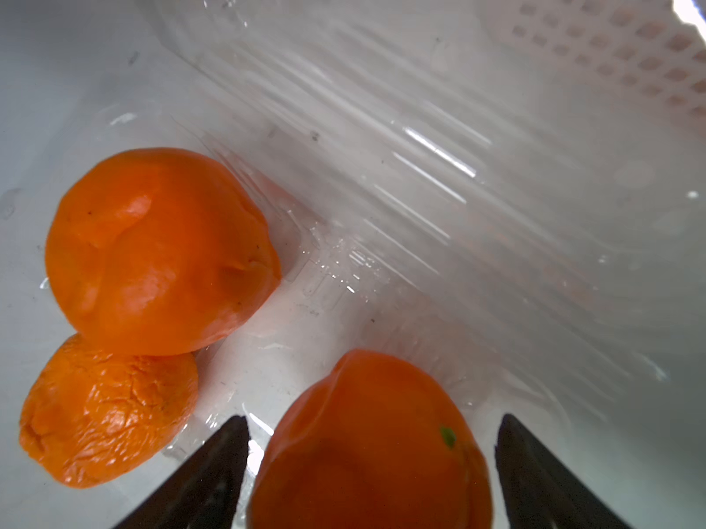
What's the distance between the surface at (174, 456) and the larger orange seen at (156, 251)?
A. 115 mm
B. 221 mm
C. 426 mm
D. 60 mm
A

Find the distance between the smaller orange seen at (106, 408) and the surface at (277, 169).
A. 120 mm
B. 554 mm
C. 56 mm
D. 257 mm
A

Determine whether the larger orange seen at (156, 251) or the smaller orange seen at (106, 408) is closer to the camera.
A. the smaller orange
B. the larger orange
B

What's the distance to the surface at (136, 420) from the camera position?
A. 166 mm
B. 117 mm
B

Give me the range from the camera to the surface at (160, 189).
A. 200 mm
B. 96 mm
B

